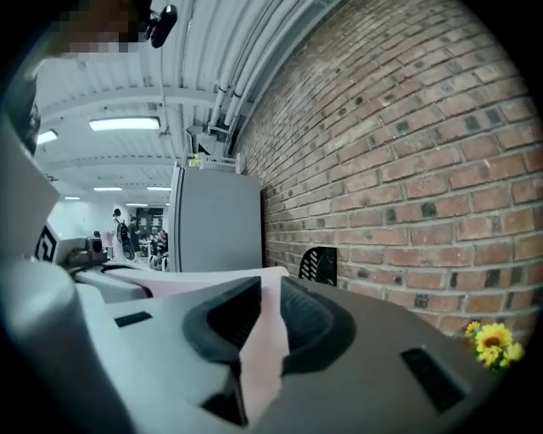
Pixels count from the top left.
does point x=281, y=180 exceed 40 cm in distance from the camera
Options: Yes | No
Yes
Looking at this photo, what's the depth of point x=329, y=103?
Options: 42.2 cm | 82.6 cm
42.2 cm
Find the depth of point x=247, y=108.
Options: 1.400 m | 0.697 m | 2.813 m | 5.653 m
1.400 m
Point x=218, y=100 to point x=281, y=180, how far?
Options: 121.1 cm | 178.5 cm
121.1 cm
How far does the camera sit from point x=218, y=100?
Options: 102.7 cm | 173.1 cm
102.7 cm
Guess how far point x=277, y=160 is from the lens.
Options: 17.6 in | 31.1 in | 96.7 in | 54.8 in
31.1 in
